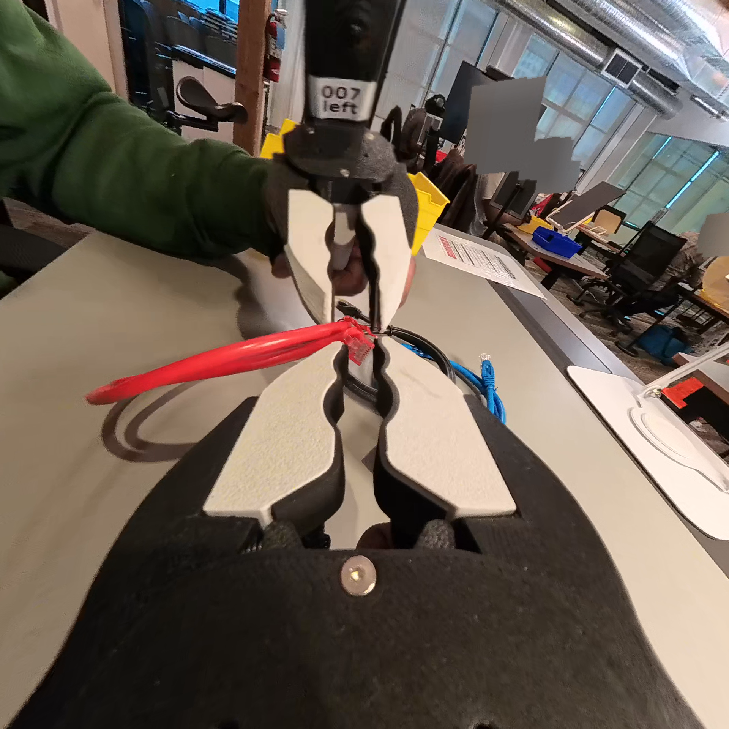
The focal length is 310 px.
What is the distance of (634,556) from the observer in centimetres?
23.7

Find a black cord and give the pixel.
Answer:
[426,347]

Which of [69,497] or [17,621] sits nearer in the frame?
[17,621]

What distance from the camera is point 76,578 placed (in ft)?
0.427

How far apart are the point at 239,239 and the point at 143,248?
100 millimetres

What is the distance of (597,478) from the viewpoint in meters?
0.288

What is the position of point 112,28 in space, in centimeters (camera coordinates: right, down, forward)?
(-219.6, -292.3, 266.2)

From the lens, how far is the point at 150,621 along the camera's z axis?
45mm

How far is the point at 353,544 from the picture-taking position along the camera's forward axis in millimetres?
176

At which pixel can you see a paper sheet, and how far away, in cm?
(481, 260), 68.2 cm

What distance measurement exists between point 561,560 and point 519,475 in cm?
1.8

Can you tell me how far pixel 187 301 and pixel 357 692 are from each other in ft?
0.990

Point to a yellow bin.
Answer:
(426, 205)

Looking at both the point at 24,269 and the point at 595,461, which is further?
the point at 24,269

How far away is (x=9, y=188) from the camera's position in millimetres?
282

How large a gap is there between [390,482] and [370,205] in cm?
17.6

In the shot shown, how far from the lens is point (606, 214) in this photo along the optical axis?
4.214 m

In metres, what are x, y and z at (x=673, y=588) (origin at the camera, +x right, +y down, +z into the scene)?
(0.230, 0.167, 0.228)

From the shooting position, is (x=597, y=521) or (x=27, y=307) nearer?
(x=27, y=307)

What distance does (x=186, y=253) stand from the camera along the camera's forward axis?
0.322 m

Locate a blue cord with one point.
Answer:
(489, 378)
